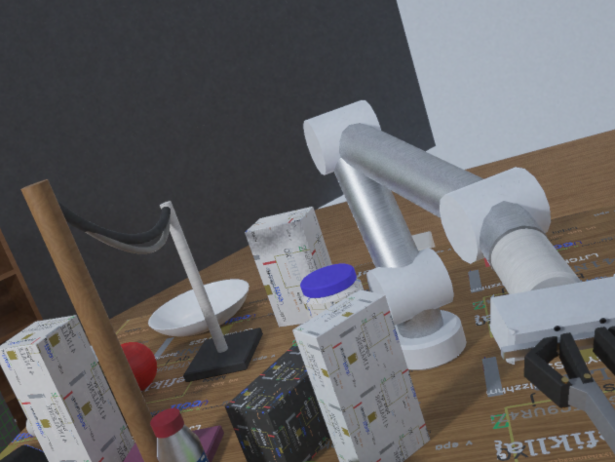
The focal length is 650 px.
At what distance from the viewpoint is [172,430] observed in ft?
1.991

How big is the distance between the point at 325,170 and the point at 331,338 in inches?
11.71

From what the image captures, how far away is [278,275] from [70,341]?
1.149ft

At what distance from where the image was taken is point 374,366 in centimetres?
60.6

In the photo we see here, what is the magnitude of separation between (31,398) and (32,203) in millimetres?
255

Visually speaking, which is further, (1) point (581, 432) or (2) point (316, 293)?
(2) point (316, 293)

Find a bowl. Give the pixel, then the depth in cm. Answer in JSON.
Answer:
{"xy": [191, 311], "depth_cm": 121.7}

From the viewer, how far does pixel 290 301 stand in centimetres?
101.7

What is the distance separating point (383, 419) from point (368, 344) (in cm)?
7.7

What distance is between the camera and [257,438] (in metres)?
0.664

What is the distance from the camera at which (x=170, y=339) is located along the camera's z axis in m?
1.143

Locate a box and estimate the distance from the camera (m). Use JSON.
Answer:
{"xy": [363, 386], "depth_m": 0.599}

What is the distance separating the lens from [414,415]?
0.638 meters

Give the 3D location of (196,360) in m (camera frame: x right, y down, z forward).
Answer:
(-0.170, 0.198, 0.983)

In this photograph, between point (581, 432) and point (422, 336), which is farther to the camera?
point (422, 336)

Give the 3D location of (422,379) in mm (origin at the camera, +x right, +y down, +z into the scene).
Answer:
(135, 175, 763)

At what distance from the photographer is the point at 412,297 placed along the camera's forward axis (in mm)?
760

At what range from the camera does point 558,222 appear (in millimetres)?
1089
